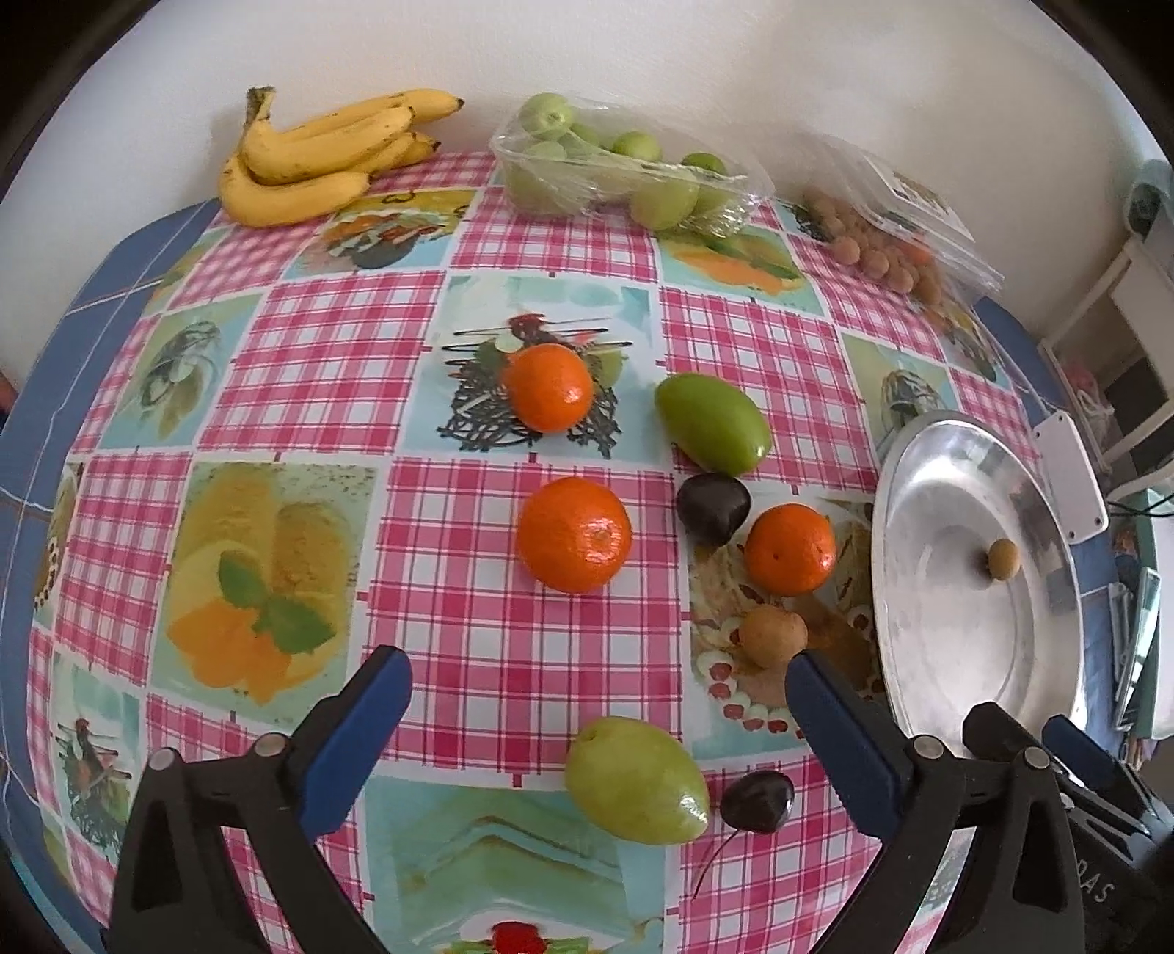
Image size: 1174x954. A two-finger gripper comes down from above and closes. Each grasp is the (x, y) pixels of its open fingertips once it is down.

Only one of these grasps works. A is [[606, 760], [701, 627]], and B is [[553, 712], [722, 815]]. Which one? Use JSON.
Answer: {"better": "B", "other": "finger_hits_object"}

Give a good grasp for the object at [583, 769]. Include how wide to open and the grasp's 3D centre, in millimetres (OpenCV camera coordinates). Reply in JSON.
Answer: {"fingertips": [[578, 842], [686, 716]], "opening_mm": 62, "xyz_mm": [14, 94, 141]}

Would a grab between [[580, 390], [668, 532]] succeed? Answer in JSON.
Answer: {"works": false, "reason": "finger_hits_object"}

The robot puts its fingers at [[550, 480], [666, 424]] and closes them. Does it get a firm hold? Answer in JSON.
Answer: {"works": false, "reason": "misses"}

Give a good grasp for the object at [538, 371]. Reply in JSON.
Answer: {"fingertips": [[481, 404], [615, 412]]}

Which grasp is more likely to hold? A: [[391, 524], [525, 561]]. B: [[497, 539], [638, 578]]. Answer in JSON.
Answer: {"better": "B", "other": "finger_hits_object"}

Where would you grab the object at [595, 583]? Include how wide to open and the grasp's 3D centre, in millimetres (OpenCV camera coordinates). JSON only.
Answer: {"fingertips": [[492, 526], [650, 567]], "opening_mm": 62, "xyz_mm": [-9, 11, 170]}

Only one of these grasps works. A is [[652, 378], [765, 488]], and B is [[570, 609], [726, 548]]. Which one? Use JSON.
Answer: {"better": "A", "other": "finger_hits_object"}

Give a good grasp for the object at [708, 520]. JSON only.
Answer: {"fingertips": [[658, 531], [776, 458]]}

